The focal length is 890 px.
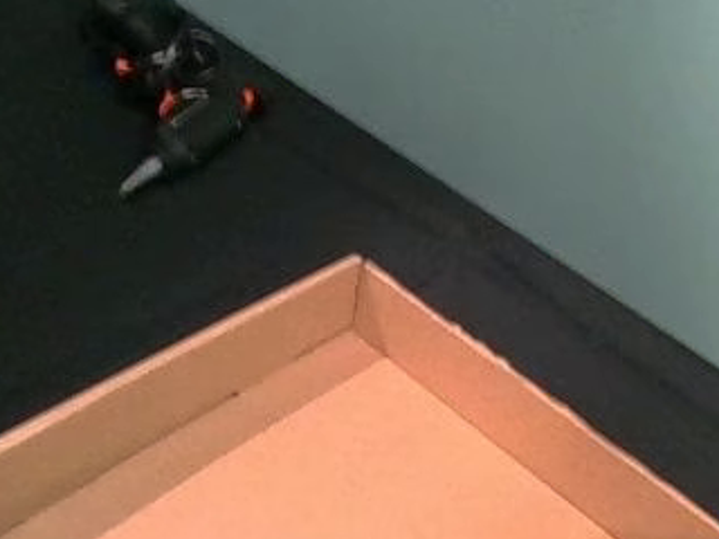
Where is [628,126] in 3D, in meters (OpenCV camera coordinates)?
(0.223, -0.119, 0.722)

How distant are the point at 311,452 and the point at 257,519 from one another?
0.037 meters

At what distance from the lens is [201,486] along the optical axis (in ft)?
1.088

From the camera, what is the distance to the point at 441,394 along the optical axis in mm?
379

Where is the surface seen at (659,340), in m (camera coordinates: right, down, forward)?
(0.152, 0.036, 0.433)

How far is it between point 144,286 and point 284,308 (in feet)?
0.272

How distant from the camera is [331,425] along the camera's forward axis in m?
0.362

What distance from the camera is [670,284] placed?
749mm

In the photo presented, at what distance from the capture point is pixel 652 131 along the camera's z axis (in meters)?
0.706

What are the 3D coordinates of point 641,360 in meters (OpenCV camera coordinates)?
(0.138, 0.044, 0.419)

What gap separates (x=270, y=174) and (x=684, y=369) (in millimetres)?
241

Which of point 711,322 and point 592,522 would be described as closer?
point 592,522

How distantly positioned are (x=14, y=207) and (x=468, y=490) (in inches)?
9.93

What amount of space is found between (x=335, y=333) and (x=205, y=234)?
0.299ft

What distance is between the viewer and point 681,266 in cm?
73.3

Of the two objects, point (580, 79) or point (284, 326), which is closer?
point (284, 326)

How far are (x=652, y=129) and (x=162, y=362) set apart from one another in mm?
511

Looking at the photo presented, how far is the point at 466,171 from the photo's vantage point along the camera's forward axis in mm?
881

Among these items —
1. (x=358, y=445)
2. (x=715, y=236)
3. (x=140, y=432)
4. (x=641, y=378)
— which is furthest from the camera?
(x=715, y=236)

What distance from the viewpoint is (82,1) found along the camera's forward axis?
60.2cm

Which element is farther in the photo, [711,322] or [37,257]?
[711,322]

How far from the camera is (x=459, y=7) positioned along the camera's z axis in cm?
80.7

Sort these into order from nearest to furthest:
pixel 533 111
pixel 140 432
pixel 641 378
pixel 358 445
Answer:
pixel 140 432 → pixel 358 445 → pixel 641 378 → pixel 533 111
